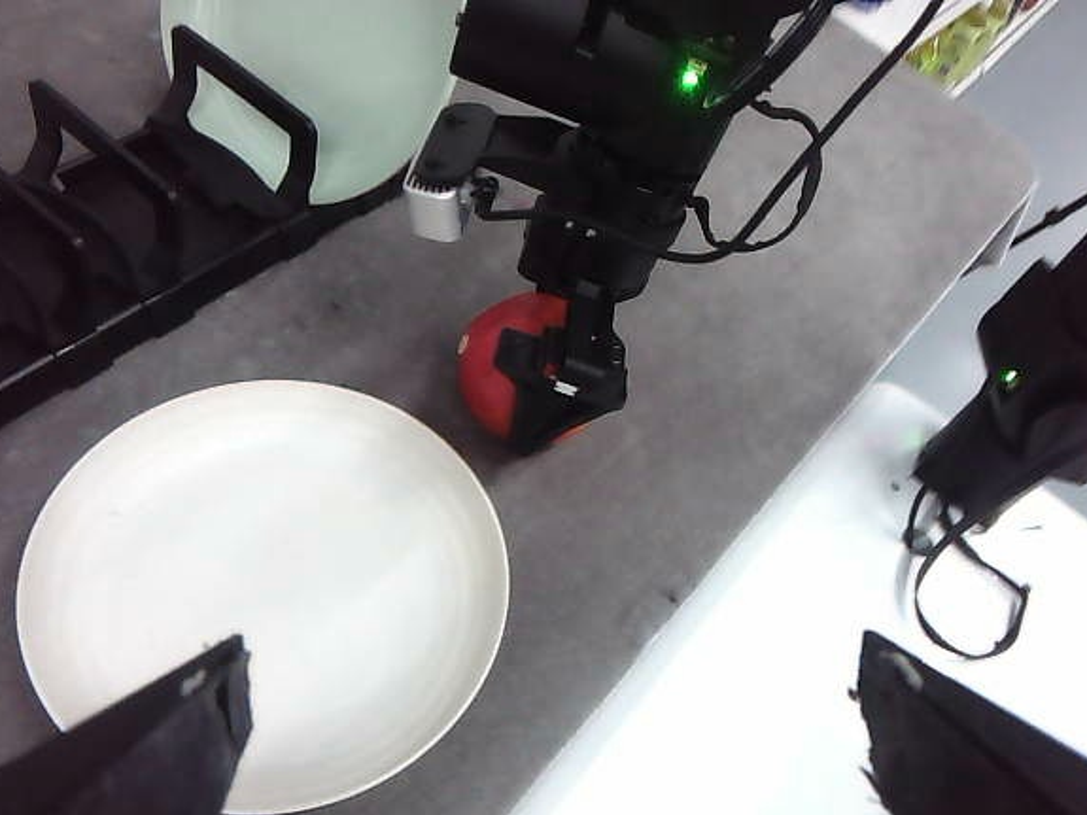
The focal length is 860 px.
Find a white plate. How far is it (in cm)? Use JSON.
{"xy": [293, 515], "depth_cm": 41.6}
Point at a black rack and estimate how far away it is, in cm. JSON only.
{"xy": [59, 225], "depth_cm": 38.5}
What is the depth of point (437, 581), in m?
0.412
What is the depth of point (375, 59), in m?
0.497
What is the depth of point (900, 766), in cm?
10.8
